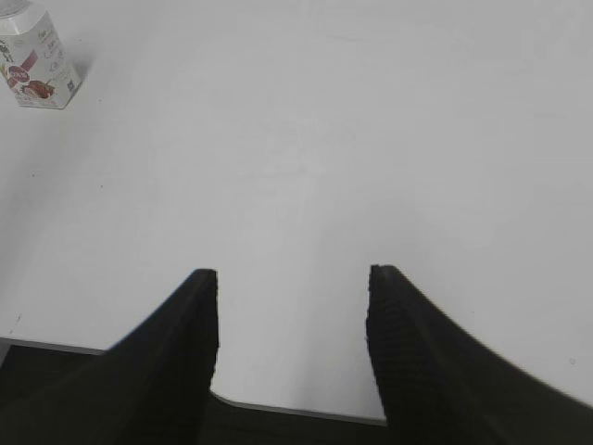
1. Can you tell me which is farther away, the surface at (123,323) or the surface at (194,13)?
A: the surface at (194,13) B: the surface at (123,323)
A
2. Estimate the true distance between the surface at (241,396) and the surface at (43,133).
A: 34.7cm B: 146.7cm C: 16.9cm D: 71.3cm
A
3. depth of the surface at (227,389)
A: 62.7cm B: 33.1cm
B
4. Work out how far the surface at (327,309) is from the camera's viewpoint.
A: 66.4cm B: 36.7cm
B
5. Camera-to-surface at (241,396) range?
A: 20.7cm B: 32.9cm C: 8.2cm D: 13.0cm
B
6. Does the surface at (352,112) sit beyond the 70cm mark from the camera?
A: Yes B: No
B
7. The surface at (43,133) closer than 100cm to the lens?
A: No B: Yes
B
